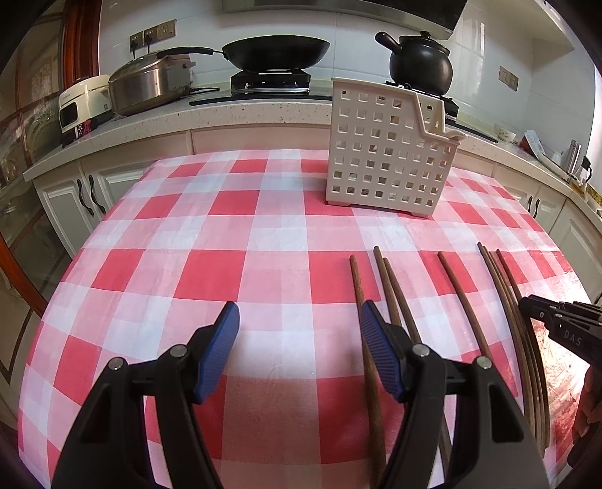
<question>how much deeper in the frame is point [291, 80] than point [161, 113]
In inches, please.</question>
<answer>4.8 inches</answer>
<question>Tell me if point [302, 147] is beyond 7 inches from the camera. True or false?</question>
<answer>true</answer>
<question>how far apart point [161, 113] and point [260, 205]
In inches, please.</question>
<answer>14.5 inches</answer>
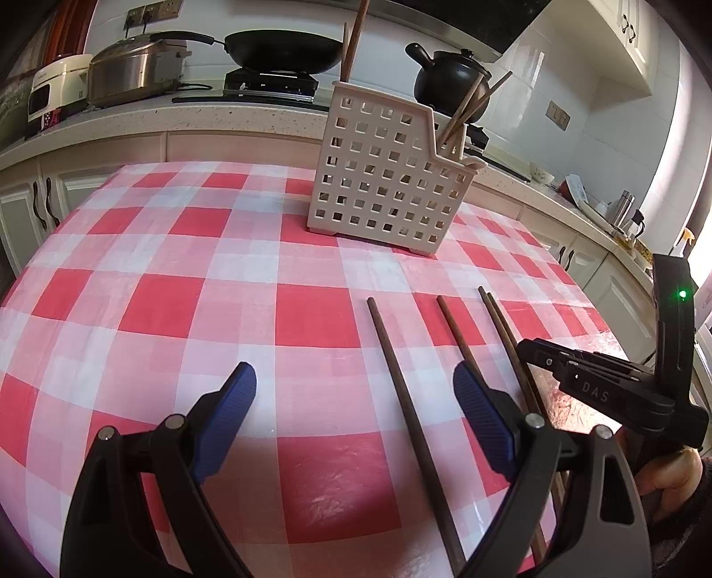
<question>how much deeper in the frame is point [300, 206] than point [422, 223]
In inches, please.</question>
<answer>1.6 inches</answer>
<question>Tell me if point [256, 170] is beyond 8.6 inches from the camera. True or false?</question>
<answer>true</answer>
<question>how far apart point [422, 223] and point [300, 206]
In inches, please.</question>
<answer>5.5 inches</answer>
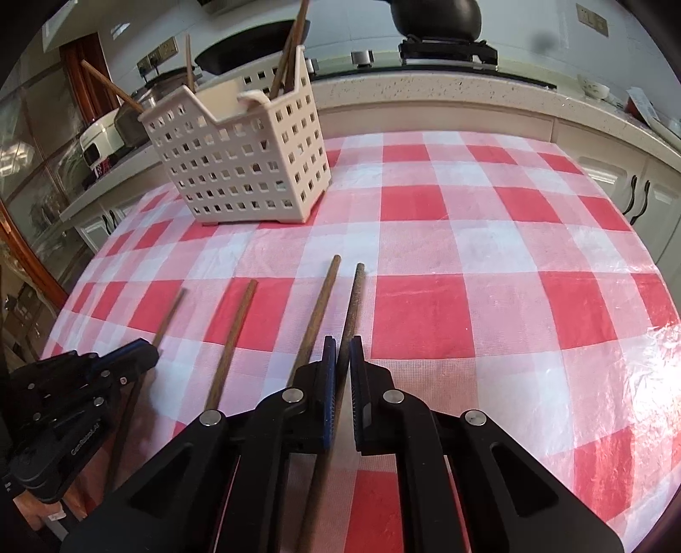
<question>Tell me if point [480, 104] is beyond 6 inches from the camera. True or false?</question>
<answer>true</answer>
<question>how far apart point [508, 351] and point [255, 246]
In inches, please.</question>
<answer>8.0 inches</answer>
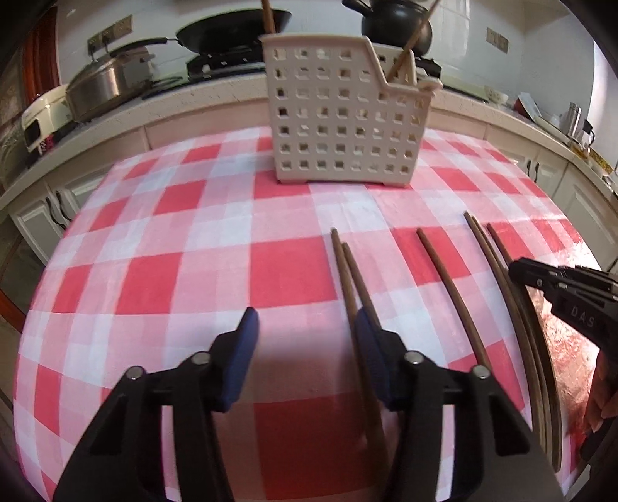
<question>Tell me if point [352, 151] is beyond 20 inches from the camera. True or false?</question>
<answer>false</answer>
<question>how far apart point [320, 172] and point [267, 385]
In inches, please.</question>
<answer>7.5 inches</answer>
